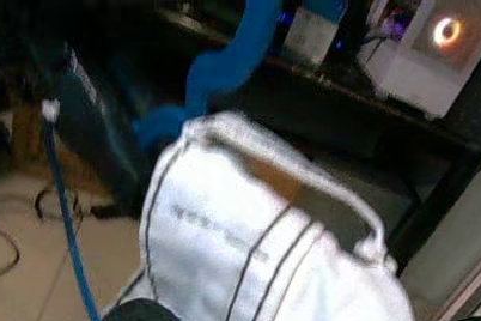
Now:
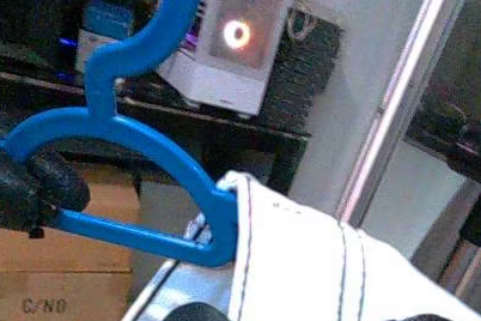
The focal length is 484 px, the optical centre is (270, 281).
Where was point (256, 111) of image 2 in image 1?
[444, 115]
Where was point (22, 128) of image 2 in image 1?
moved
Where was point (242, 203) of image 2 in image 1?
moved
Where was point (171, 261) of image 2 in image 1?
moved
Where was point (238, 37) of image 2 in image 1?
[446, 35]
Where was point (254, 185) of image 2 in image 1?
moved
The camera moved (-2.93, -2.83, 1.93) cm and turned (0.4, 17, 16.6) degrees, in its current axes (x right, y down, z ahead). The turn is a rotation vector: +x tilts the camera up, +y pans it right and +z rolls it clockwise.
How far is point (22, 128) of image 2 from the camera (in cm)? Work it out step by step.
Match in image 1: it moved, so can't triangulate
Depth by eye ≈ 13.8 cm
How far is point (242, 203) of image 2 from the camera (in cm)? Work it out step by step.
Match in image 1: it moved, so can't triangulate
Depth by eye ≈ 11.8 cm
